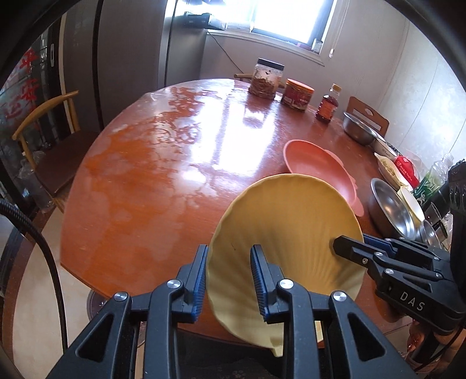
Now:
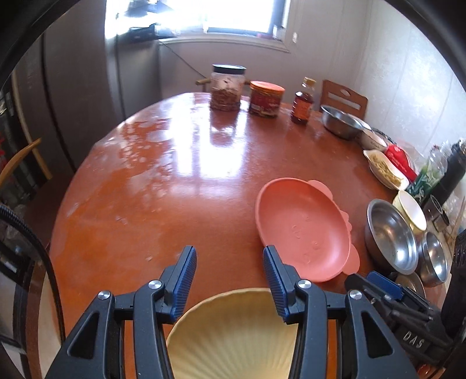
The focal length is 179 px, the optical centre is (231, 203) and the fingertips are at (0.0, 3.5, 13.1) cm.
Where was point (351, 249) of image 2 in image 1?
[357, 199]
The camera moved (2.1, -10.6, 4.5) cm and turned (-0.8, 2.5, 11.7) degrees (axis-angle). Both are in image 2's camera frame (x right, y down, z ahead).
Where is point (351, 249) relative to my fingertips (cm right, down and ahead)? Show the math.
Match in image 1: (357, 199)
Lens distortion: too large to triangulate
Depth by eye ≈ 19.1 cm
Right of the camera ≈ 15.8 cm
Down from the camera ≈ 6.0 cm
From the fingertips = (right, down, depth) − fingertips = (15.8, 6.0, 19.1) − (0.0, 3.5, 13.1) = (15.8, 2.5, 6.0) cm
Between the fingers? no
